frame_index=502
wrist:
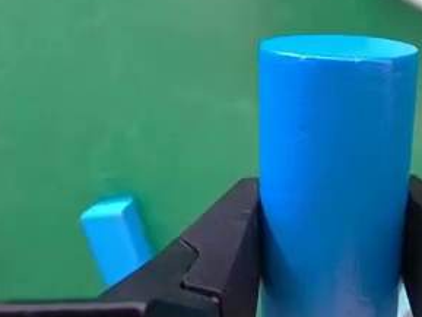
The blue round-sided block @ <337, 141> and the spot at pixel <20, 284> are 0.282 m apart.
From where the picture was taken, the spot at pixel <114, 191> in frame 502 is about 0.270 m away.
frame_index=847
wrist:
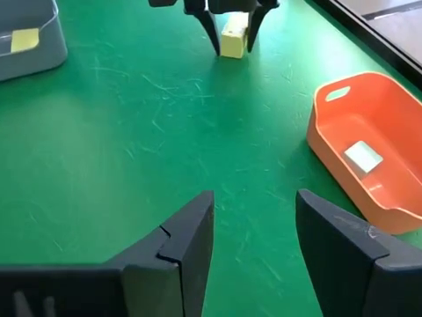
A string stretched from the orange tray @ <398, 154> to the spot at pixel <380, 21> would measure 2.338 m.
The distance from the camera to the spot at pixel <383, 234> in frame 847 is 0.068 m.
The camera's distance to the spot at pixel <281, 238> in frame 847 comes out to 0.252 m.
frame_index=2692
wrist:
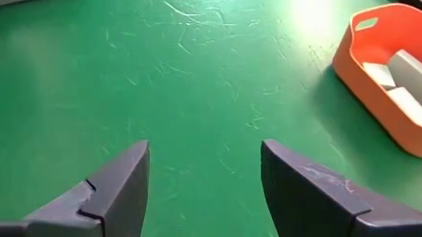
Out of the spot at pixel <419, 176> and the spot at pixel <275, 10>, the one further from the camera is the spot at pixel <275, 10>.
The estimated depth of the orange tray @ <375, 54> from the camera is 0.373 m.
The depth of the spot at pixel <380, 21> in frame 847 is 2.079 m.
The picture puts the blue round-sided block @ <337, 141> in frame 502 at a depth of 0.082 m.
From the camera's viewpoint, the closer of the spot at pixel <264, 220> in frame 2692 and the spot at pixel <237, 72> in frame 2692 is the spot at pixel <264, 220> in frame 2692.
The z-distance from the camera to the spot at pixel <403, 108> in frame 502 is 0.083 m.
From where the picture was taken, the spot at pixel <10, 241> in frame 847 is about 0.243 m away.
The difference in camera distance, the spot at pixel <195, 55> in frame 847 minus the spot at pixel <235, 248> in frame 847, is 0.136 m.
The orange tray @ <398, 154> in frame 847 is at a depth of 0.293 m.
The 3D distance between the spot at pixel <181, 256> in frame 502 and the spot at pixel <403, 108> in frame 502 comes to 0.047 m.
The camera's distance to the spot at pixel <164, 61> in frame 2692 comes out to 0.323 m.
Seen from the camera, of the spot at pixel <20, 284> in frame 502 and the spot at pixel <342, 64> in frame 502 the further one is the spot at pixel <20, 284> in frame 502.
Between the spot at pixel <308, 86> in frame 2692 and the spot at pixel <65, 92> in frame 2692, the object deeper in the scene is the spot at pixel <308, 86> in frame 2692.
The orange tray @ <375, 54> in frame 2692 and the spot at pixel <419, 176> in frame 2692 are 0.143 m apart.
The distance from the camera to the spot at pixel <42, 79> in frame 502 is 0.258 m.
